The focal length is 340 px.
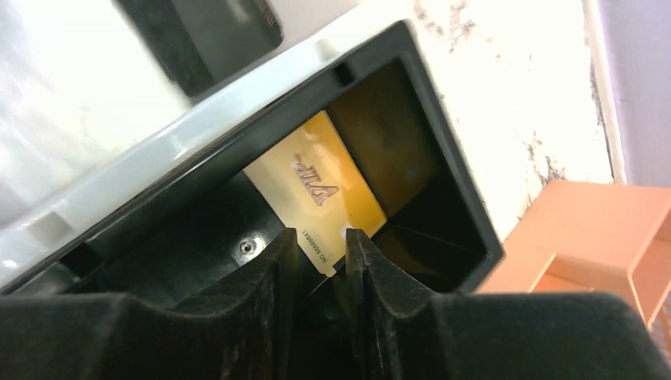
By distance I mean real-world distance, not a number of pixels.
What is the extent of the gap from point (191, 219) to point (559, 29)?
1.097 feet

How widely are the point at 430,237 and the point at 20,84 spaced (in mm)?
194

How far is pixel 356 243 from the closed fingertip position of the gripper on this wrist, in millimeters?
30

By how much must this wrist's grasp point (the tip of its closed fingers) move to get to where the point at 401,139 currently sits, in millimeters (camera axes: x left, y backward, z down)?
(-35, -4, -42)

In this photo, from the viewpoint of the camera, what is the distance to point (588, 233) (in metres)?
0.26

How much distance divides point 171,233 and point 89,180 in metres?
0.08

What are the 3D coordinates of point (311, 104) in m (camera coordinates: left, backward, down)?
(0.008, -0.106, -0.027)

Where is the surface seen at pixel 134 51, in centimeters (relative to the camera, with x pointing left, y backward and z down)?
(8.7, -14.6, -6.0)

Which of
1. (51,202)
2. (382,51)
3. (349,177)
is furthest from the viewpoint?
(349,177)

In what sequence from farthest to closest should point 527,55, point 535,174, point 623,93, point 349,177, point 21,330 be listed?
point 623,93, point 535,174, point 527,55, point 349,177, point 21,330

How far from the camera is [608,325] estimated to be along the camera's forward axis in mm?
32

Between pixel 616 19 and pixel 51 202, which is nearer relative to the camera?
pixel 51 202

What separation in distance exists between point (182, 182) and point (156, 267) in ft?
0.29

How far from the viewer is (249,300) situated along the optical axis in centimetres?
7.4

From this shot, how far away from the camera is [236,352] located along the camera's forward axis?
2.45 inches

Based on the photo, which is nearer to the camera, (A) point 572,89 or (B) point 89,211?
(B) point 89,211

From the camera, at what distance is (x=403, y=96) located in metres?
0.13

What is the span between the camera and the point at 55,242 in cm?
8.0

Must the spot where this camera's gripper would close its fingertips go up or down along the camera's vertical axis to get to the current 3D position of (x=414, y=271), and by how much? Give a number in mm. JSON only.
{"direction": "down", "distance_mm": 23}

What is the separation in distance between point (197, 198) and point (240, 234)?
8.7 cm

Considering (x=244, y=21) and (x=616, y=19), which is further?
(x=616, y=19)

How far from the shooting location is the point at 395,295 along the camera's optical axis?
0.250 feet

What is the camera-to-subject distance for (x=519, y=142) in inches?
11.32

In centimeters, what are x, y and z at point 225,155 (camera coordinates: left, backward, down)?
(3.2, -9.7, -1.0)

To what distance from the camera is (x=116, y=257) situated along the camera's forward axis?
86 mm

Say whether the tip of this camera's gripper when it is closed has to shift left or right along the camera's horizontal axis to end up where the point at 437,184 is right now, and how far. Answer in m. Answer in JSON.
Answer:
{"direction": "right", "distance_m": 0.052}
